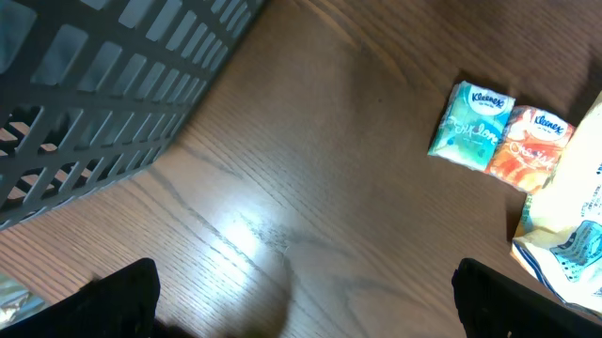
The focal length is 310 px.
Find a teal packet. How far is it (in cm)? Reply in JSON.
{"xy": [480, 108], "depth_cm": 28.1}
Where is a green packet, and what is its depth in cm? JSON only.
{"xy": [22, 304], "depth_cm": 36.7}
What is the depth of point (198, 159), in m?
0.34
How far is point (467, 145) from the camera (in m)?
0.28
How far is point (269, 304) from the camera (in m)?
0.35
